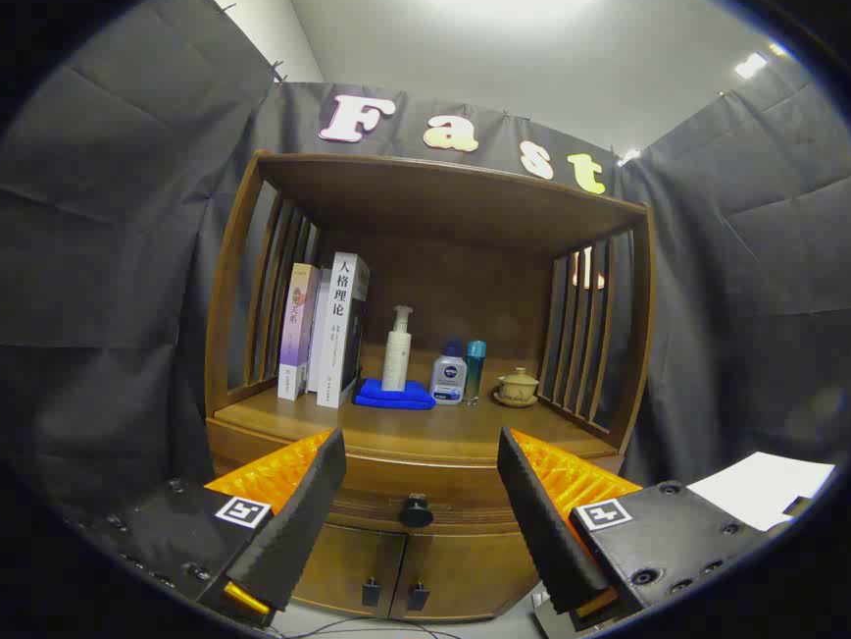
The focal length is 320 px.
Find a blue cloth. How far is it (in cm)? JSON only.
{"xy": [412, 398], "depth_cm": 51.1}
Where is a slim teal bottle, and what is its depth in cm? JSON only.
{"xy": [477, 344], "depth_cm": 58.9}
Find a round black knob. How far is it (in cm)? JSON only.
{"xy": [417, 515], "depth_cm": 27.0}
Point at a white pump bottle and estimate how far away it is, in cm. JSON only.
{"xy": [399, 339], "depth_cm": 57.0}
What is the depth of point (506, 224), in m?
0.536
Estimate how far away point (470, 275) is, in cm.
71.2
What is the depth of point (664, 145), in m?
1.127
